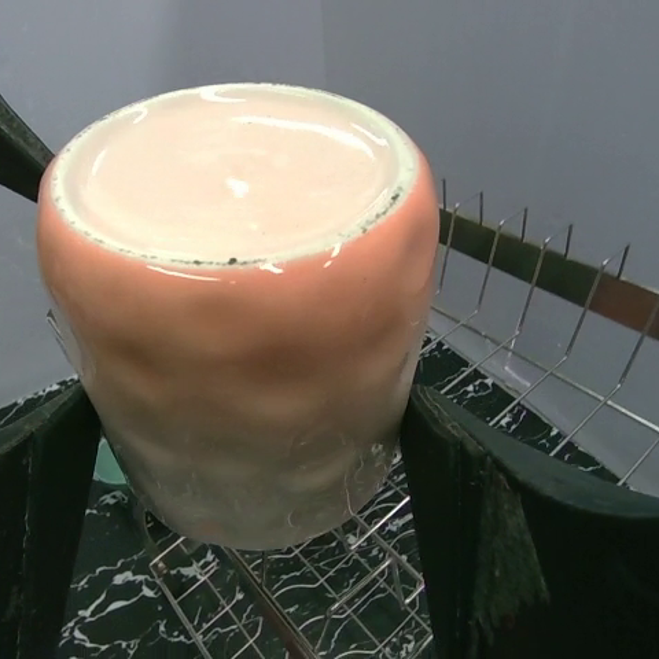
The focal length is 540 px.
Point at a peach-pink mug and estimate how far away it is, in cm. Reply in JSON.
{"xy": [236, 234], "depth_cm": 8.9}
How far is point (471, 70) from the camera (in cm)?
59.3
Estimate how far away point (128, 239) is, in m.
0.089
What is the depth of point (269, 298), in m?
0.083
